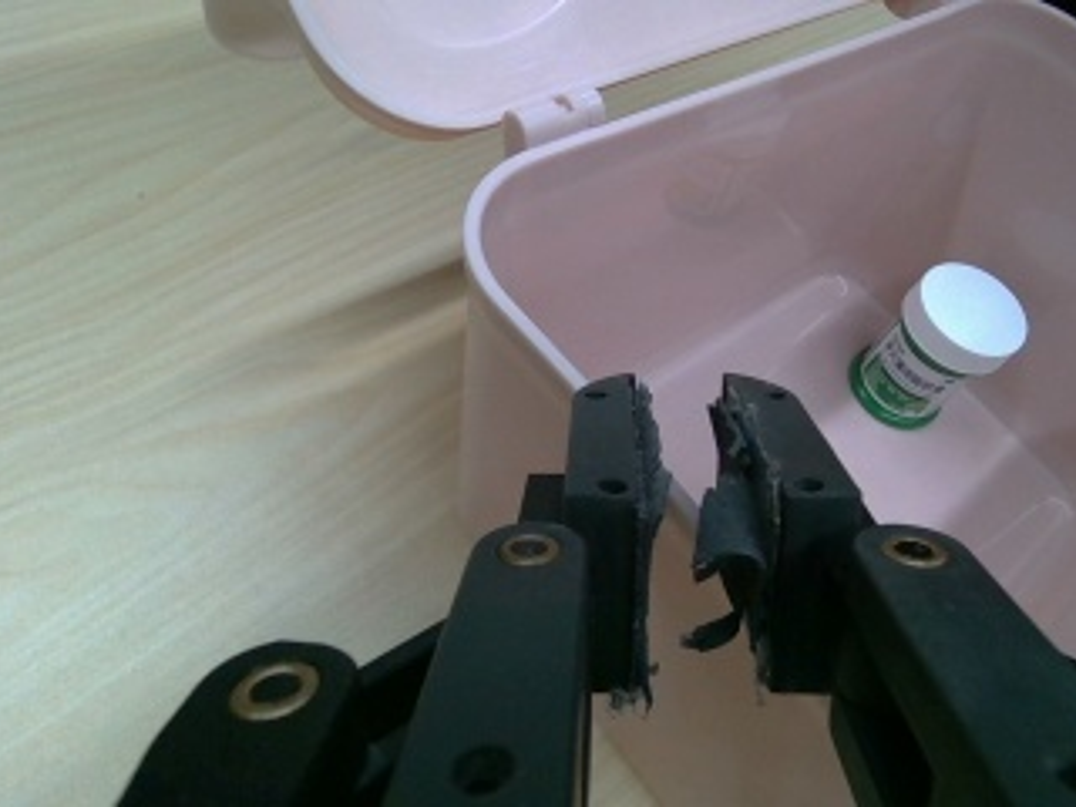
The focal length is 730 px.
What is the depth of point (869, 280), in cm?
31.7
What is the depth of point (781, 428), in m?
0.09
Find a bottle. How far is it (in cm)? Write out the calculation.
Position in the image: (956, 334)
Opposite edges: (870, 413), (1001, 282)
Span in pixels = sqrt((1001 - 870)**2 + (413 - 282)**2) = 185 px
Actual span ~ 6.6 cm
Distance from the camera = focal length * actual span / span in pixels = 730 * 6.6 / 185 = 26.0 cm
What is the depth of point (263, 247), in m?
0.27
